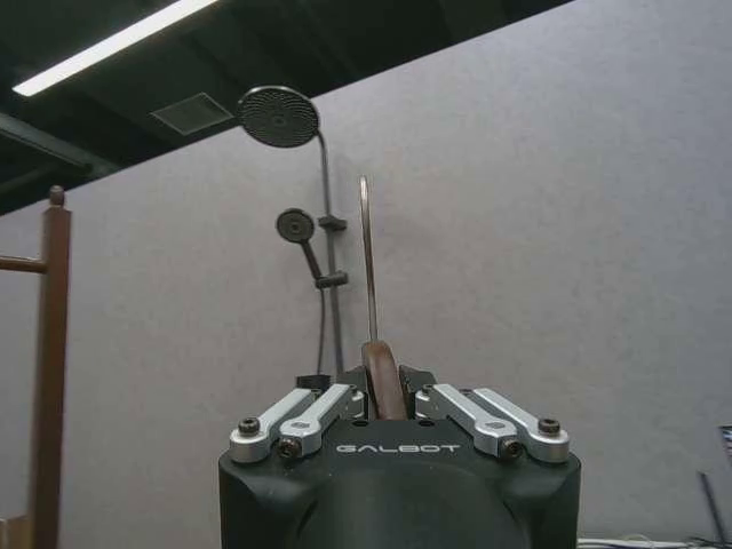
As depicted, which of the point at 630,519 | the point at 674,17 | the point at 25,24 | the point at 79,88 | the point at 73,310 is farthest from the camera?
the point at 79,88

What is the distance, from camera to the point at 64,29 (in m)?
3.184

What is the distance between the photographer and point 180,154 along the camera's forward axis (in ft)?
6.130

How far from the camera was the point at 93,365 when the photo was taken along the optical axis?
189.9 centimetres

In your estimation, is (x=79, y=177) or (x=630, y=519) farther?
(x=79, y=177)

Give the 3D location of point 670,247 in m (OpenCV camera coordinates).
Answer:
(0.781, -0.073, 1.121)

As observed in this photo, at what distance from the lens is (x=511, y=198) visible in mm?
1307

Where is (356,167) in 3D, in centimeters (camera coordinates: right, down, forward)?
(-1.8, -37.5, 154.0)

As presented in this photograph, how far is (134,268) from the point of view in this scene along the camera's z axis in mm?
1904

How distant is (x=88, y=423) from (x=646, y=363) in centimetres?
202.7

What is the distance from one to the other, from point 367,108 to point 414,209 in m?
0.431

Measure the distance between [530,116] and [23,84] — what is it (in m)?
3.574

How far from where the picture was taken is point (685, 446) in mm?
1039

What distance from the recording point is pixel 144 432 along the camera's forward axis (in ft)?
5.632

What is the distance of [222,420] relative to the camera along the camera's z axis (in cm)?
158.0

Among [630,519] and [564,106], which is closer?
[630,519]

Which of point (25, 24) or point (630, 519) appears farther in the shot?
point (25, 24)

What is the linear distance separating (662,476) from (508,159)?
911 mm

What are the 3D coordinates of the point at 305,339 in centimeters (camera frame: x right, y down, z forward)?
(-18.6, 21.0, 150.2)

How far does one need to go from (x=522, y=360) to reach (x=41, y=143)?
424.7cm

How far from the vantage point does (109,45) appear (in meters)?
3.041

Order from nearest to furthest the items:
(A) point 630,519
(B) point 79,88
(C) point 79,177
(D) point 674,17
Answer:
(A) point 630,519 → (D) point 674,17 → (B) point 79,88 → (C) point 79,177

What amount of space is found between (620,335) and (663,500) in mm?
389
